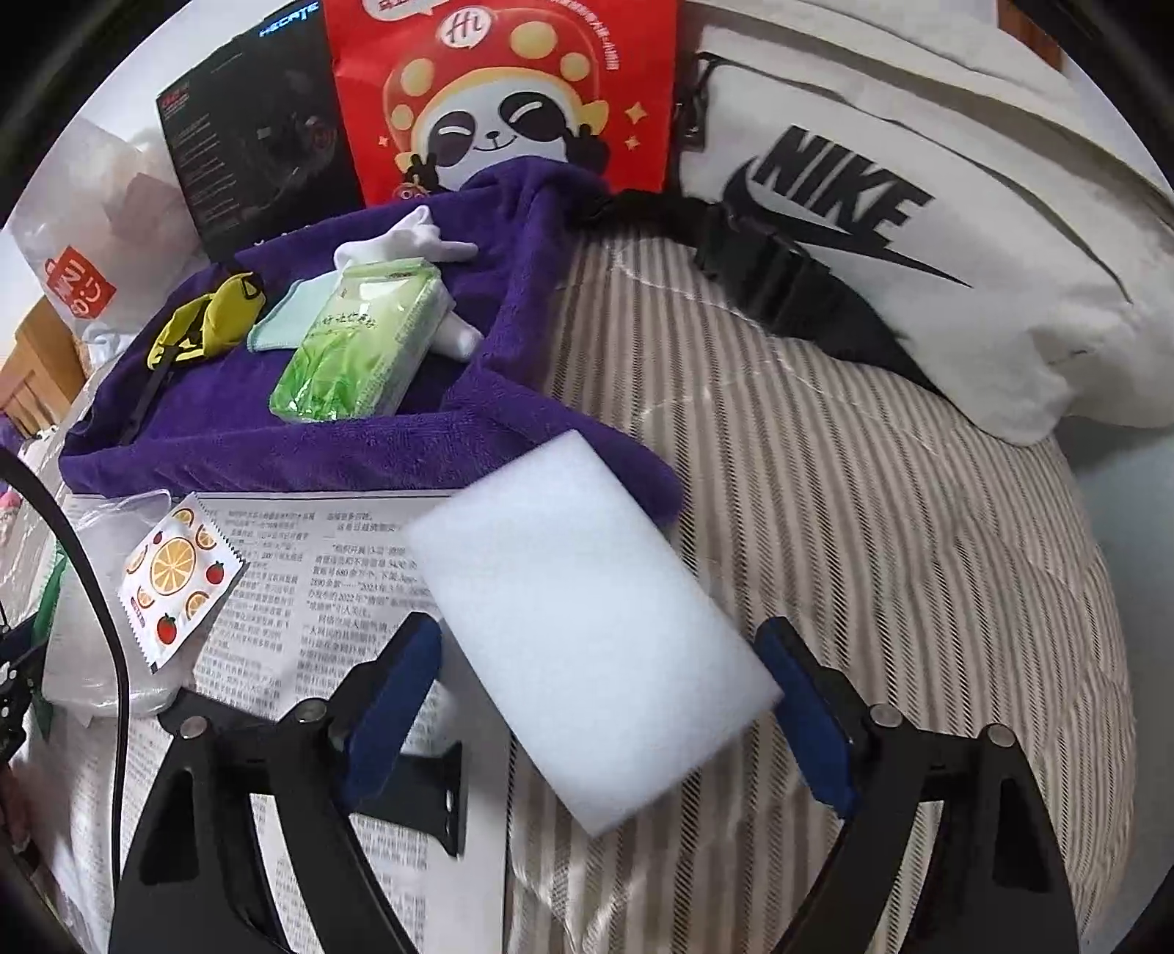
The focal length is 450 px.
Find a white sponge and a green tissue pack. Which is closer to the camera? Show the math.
White sponge: pixel (601, 650), depth ≈ 8.6 cm
Green tissue pack: pixel (356, 362), depth ≈ 13.8 cm
Comparison: 8.6 < 13.8
Closer: white sponge
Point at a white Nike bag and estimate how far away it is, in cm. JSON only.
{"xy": [939, 227], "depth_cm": 12.0}
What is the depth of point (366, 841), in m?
0.084
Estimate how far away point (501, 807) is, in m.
0.093
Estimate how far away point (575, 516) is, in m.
0.100
